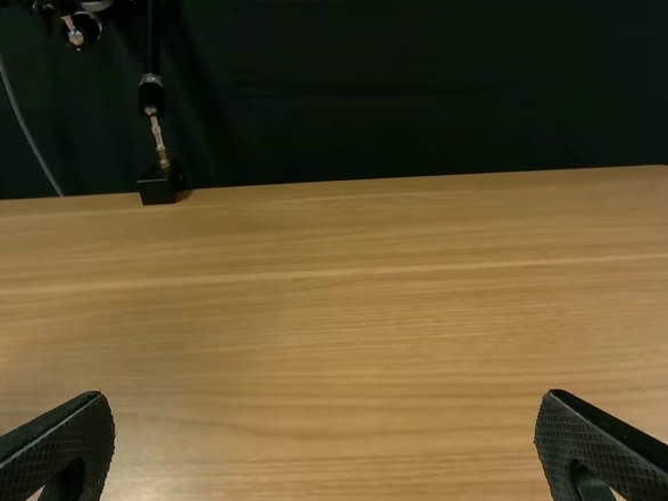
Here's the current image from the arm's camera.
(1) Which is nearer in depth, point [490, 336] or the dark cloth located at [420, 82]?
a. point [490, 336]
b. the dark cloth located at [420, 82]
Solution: a
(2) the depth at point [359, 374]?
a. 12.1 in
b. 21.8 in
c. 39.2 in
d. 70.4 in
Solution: a
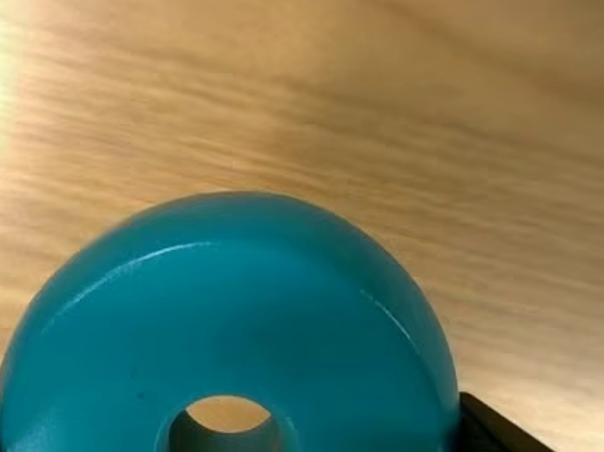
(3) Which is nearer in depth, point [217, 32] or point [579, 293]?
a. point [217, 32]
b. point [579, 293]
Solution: a
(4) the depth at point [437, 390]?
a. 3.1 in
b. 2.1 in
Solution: a
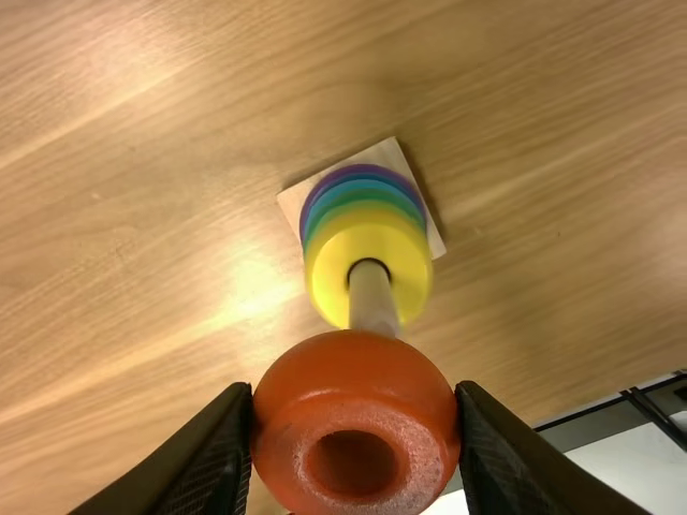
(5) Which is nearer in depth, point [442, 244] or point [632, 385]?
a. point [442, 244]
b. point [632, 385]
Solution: a
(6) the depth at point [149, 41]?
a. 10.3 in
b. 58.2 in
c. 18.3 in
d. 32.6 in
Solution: a
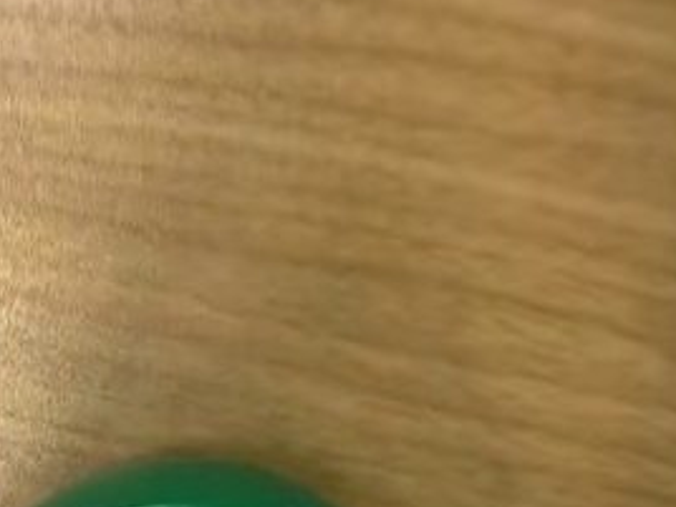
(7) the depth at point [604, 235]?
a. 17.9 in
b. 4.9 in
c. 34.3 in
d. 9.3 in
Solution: b
